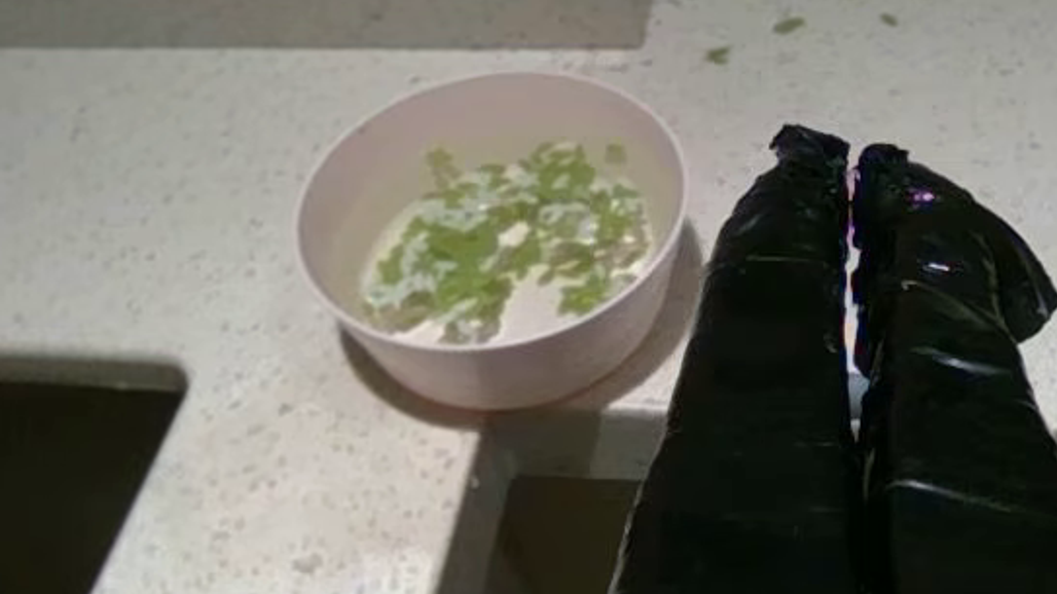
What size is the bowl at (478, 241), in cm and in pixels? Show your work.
True size ≈ 11.5 cm
Opposite edges: (298, 241), (676, 241)
Apparent size = 676 − 298 = 378 px
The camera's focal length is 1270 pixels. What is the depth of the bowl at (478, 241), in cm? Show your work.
Depth = focal length × true size ÷ apparent size = 1270 × 11.5 ÷ 378 = 38.6 cm
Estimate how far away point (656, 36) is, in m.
0.510
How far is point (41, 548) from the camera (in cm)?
51.4
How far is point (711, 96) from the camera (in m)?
0.484
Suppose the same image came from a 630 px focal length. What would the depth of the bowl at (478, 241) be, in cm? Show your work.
Depth = focal length × true size ÷ apparent size = 630 × 11.5 ÷ 378 = 19.2 cm
